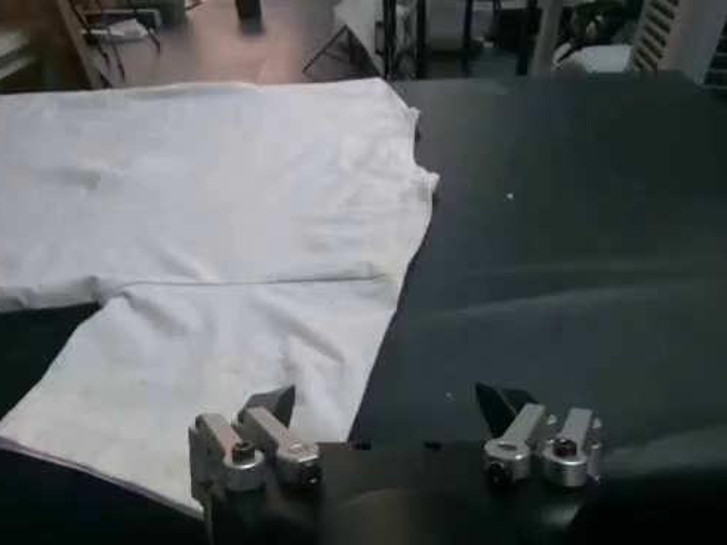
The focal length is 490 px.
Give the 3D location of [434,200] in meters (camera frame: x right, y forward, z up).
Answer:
(0.062, 0.426, 0.062)

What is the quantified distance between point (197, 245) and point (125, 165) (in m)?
0.185

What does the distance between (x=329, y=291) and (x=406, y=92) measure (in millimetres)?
387

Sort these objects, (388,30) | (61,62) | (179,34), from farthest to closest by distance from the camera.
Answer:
(179,34) → (388,30) → (61,62)

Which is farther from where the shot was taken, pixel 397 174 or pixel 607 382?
pixel 397 174

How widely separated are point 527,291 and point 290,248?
0.179 metres

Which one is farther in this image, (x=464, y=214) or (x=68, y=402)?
(x=464, y=214)

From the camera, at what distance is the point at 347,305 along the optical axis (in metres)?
0.327

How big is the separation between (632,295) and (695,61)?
995mm

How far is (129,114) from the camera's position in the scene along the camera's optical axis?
2.019 ft

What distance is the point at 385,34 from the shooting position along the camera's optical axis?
224.0 centimetres

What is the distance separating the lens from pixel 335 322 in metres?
0.315

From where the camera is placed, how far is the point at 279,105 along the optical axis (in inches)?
23.90

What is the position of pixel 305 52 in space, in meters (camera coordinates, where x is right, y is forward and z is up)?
(-0.449, 3.793, 1.703)

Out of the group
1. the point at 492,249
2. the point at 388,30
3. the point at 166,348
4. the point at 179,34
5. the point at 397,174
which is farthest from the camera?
the point at 179,34

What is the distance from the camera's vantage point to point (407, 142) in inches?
20.20

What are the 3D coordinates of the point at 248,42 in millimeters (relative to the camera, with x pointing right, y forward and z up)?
(-971, 4098, 1929)

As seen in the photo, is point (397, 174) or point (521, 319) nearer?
point (521, 319)

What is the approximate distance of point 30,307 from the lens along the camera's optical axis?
34.0 centimetres

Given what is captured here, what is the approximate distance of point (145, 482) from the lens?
0.771ft

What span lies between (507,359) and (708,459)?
10.7 centimetres

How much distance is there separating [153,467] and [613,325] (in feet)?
0.909

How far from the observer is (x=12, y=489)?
0.239 m
